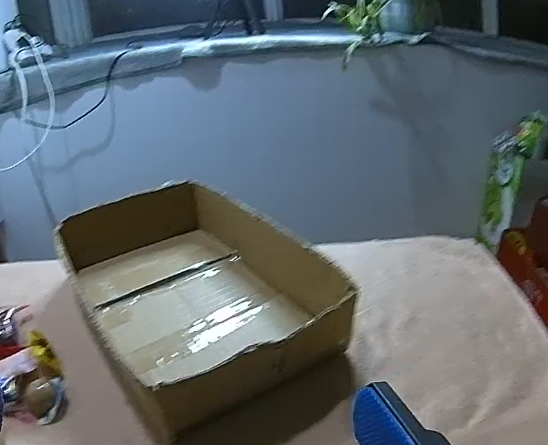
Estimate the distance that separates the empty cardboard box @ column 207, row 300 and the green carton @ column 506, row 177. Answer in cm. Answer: Around 74.2 centimeters.
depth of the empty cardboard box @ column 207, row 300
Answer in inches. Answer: Maybe 14.9 inches.
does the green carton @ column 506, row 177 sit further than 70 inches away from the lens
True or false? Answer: false
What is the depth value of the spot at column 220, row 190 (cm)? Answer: 84.7 centimeters or so.
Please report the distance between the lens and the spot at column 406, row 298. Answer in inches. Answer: 15.2 inches or so.
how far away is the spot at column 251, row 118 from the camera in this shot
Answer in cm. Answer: The depth is 79.0 centimeters.
